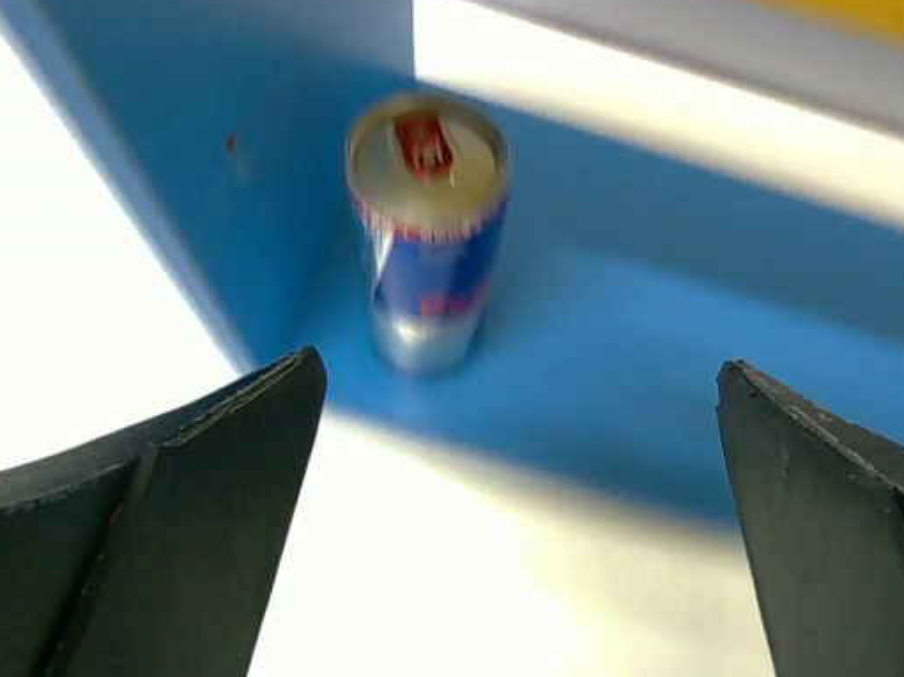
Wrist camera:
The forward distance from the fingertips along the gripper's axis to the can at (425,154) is 3.5 inches.
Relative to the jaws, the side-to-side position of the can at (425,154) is 1.3 inches left.
